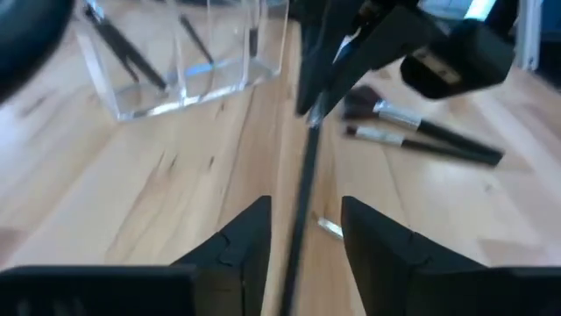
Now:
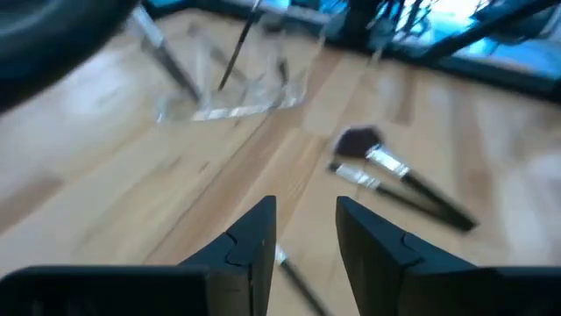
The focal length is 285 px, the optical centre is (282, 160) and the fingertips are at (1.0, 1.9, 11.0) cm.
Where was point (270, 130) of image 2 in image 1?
[264, 107]
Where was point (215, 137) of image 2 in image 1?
[204, 126]
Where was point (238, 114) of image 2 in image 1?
[213, 97]
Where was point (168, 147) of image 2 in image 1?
[154, 148]
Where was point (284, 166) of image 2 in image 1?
[300, 140]
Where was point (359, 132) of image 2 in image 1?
[358, 93]
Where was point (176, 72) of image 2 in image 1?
[135, 57]
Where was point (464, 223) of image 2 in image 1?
[493, 158]
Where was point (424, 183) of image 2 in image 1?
[443, 129]
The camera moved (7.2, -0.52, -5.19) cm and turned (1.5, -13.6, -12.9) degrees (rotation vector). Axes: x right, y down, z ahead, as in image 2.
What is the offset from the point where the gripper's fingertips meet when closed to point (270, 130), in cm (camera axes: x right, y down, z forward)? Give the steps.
Same point in image 1: (264, 107)
Lens distortion: small
Corrected for the turn = (264, 107) rotated by (-1.5, 13.6, 12.9) degrees = (343, 119)
Shift in x = 343 − 270 = 73 px
Pixels from centre = 343 − 282 = 61 px
Depth = (focal length × move right − pixels from centre × move ahead) / shift = (285 × 7.2 − 61 × (-5.19)) / 73 = (2052 − (-316.59)) / 73 = 2368.59 / 73 = 32.4 cm
Right of the camera = (x − centre x) × depth / focal length = (270 − 282) × 32.4 / 285 = -1.4 cm
Down from the camera = (y − centre y) × depth / focal length = (130 − 160) × 32.4 / 285 = -3.4 cm
Offset = (right, down, depth) − fingertips = (-1.4, -3.4, 32.4) − (1.0, 1.9, 11.0) = (-2.4, -5.3, 21.4) cm
Between the fingers? no
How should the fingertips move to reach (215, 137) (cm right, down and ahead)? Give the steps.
Same point in image 1: (204, 126)
Lens distortion: small
Corrected for the turn = (204, 126) rotated by (-1.5, 13.6, 12.9) degrees = (281, 126)
Shift in x = 281 − 215 = 66 px
Pixels from centre = 281 − 282 = -1 px
Depth = (focal length × move right − pixels from centre × move ahead) / shift = (285 × 7.2 − (-1) × (-5.19)) / 66 = (2052 − 5.19) / 66 = 2046.81 / 66 = 31.0 cm
Right of the camera = (x − centre x) × depth / focal length = (215 − 282) × 31.0 / 285 = -7.3 cm
Down from the camera = (y − centre y) × depth / focal length = (137 − 160) × 31.0 / 285 = -2.5 cm
Offset = (right, down, depth) − fingertips = (-7.3, -2.5, 31.0) − (1.0, 1.9, 11.0) = (-8.3, -4.4, 20.0) cm
Between the fingers? no
